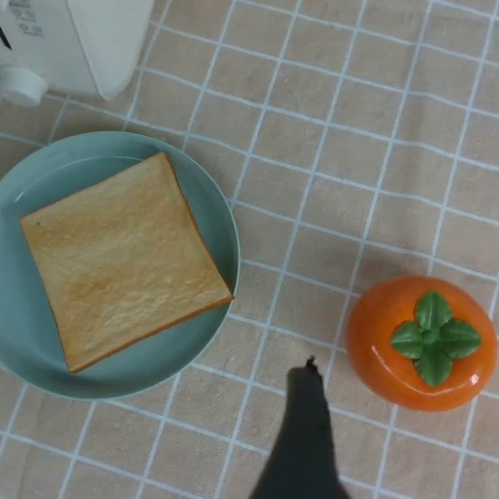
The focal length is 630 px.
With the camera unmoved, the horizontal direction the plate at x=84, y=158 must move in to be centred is right.
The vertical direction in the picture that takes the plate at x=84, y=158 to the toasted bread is down.
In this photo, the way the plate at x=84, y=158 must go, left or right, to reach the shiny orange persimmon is right.
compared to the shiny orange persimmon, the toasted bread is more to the left in this shot.
